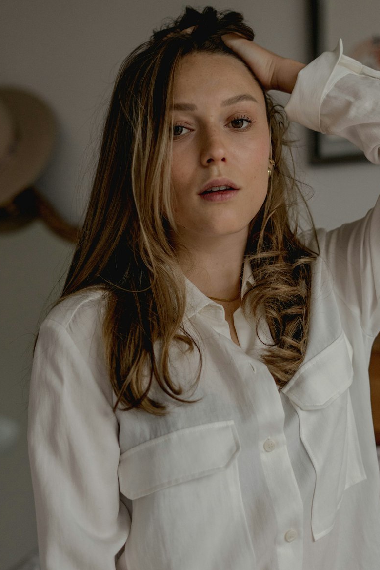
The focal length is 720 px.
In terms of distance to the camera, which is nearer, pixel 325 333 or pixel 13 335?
pixel 325 333

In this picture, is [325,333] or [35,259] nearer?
[325,333]

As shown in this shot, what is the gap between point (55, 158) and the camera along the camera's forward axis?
2150 millimetres

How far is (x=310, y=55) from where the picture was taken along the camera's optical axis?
1.75m

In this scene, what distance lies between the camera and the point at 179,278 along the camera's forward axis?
3.57 ft

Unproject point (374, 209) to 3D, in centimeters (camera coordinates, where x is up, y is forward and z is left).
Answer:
(12, 111, -29)

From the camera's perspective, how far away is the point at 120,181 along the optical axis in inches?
44.6

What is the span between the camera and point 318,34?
173cm

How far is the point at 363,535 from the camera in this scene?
1.09 meters

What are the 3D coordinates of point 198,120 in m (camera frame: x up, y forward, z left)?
(0.24, 1.06, -0.01)

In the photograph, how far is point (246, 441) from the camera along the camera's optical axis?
994 mm

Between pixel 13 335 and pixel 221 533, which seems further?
pixel 13 335

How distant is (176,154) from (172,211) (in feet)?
0.28

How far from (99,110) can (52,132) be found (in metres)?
0.16

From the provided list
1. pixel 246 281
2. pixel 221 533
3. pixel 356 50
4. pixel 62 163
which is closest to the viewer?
pixel 221 533

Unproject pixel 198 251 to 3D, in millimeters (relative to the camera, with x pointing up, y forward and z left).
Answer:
(54, 1144, -13)

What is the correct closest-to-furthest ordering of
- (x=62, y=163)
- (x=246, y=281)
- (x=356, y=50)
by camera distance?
(x=246, y=281) → (x=356, y=50) → (x=62, y=163)

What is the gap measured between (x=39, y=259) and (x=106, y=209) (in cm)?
109

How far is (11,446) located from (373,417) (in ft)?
3.90

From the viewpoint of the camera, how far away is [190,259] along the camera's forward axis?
3.78ft

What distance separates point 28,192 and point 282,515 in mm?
1419

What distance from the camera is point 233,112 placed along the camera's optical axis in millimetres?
1075

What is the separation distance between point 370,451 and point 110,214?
22.0 inches
